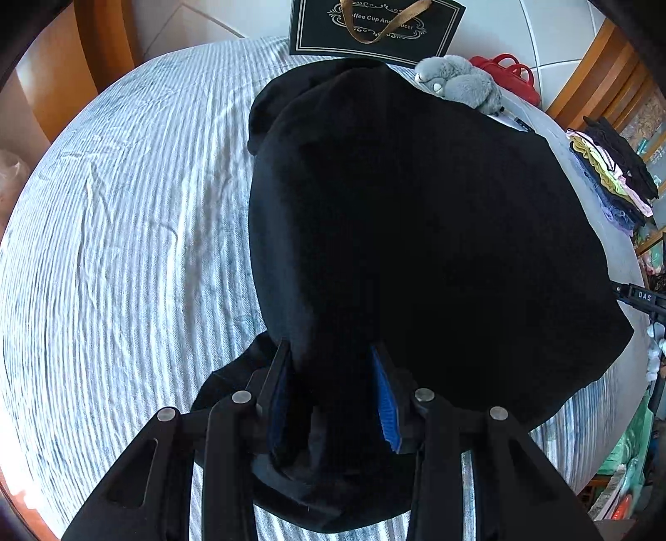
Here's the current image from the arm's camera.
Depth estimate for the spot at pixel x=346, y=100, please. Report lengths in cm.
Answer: Approximately 19.2 cm
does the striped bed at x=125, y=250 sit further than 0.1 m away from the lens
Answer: Yes
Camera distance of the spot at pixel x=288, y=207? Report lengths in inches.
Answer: Approximately 5.2 in
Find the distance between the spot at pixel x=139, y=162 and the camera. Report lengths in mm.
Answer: Approximately 187 mm
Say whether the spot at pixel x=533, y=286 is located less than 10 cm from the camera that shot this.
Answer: No
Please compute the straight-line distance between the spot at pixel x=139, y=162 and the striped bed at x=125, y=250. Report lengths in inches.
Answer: Approximately 4.2 in
